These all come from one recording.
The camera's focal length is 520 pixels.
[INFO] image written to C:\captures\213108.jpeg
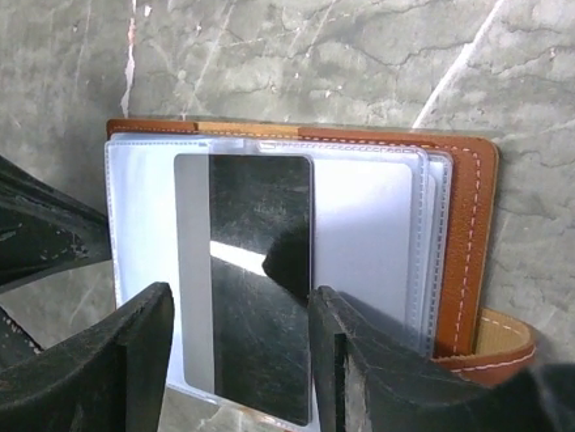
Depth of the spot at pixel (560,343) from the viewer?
From the viewpoint of this photo, the spot at pixel (560,343) is 12.1 centimeters away.
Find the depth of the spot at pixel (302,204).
Along the camera's viewing axis, the spot at pixel (302,204) is 15.0 centimeters out.
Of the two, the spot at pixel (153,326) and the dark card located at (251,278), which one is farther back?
Given the spot at pixel (153,326) and the dark card located at (251,278), the farther one from the lens is the dark card located at (251,278).
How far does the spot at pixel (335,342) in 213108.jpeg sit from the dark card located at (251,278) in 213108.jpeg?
The distance separating the dark card located at (251,278) in 213108.jpeg and the spot at pixel (335,342) in 213108.jpeg is roughly 6.7 centimeters.
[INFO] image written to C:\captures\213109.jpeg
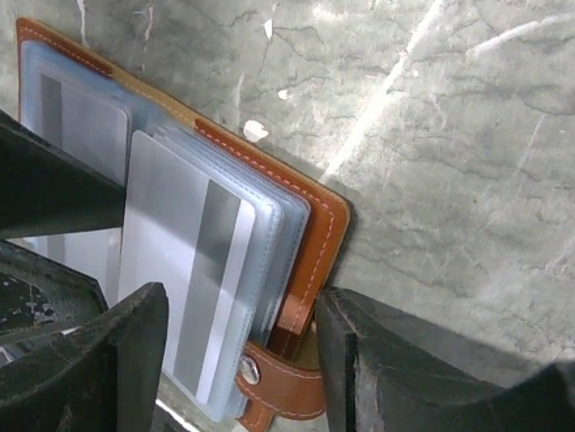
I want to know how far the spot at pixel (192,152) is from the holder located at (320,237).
The direct distance between the spot at pixel (192,152) and the holder located at (320,237) works out to 4.6 centimeters.
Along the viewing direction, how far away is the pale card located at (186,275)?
Relative to the camera, the pale card located at (186,275) sits at a depth of 16.7 centimeters.
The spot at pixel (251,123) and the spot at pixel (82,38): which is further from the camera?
As for the spot at pixel (251,123) and the spot at pixel (82,38), the farther away is the spot at pixel (82,38).
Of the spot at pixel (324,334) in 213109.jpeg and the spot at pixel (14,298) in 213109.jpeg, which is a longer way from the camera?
Between the spot at pixel (324,334) in 213109.jpeg and the spot at pixel (14,298) in 213109.jpeg, the more distant from the lens is the spot at pixel (14,298) in 213109.jpeg.
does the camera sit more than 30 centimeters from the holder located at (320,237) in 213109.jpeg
No.
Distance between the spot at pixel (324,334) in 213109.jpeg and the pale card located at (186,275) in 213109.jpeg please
The spot at pixel (324,334) in 213109.jpeg and the pale card located at (186,275) in 213109.jpeg are 7.7 centimeters apart.
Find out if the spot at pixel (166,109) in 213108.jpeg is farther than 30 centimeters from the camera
No.
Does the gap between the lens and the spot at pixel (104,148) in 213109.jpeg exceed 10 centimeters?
Yes.
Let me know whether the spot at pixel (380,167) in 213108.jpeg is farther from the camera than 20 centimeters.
No.
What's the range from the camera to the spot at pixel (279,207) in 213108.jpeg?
The image puts the spot at pixel (279,207) in 213108.jpeg at a depth of 15.5 centimeters.
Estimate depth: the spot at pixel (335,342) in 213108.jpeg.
Relative to the camera, the spot at pixel (335,342) in 213108.jpeg sits at a depth of 10.1 centimeters.
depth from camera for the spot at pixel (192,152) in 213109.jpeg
Seen from the camera, the spot at pixel (192,152) in 213109.jpeg lies at a depth of 15.2 centimeters.
